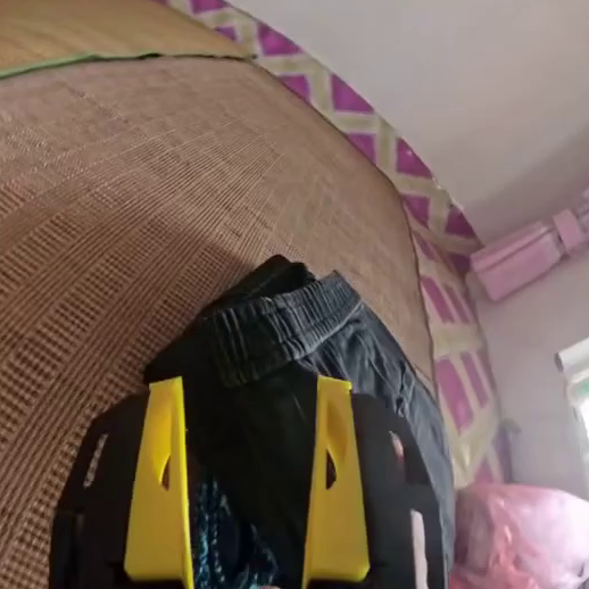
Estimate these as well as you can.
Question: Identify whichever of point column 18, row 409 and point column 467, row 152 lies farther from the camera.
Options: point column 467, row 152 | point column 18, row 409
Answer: point column 467, row 152

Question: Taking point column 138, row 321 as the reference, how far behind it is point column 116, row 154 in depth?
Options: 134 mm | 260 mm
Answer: 134 mm

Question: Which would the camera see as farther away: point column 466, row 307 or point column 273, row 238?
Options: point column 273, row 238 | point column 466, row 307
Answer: point column 466, row 307

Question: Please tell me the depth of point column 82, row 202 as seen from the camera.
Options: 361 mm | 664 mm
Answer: 361 mm

